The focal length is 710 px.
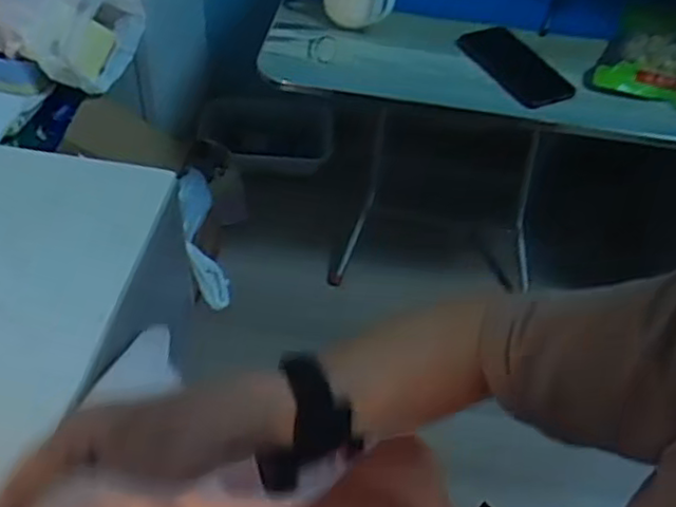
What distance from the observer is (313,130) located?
133.8cm

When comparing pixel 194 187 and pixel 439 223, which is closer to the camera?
pixel 194 187

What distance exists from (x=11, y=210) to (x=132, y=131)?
417 millimetres

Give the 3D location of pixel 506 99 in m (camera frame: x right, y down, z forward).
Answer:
(0.206, -0.188, 0.865)

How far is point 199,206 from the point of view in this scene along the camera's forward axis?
115.0 centimetres

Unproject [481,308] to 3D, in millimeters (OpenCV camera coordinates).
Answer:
(92, 36, 454)

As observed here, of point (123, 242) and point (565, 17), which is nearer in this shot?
point (123, 242)

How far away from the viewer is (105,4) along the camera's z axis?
1.06 m

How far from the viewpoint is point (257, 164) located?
4.677 ft

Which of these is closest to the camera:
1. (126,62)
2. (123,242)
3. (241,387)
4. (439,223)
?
(241,387)

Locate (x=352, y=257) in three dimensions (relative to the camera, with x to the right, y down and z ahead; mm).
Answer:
(26, 7, 1275)

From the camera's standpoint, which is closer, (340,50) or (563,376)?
(563,376)

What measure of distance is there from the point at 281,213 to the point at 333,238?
0.534 ft

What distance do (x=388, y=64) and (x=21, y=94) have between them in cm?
55.8

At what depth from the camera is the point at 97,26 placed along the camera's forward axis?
1070 mm

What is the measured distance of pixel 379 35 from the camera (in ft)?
3.05

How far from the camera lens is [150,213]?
0.83 metres

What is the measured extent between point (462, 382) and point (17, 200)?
61.1 centimetres

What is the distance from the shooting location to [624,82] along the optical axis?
2.875ft

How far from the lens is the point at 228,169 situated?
1378mm

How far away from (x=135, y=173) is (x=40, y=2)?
36.4cm

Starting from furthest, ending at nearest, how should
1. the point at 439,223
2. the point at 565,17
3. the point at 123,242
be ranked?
the point at 439,223 → the point at 565,17 → the point at 123,242

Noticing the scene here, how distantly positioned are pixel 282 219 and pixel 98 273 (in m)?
0.85
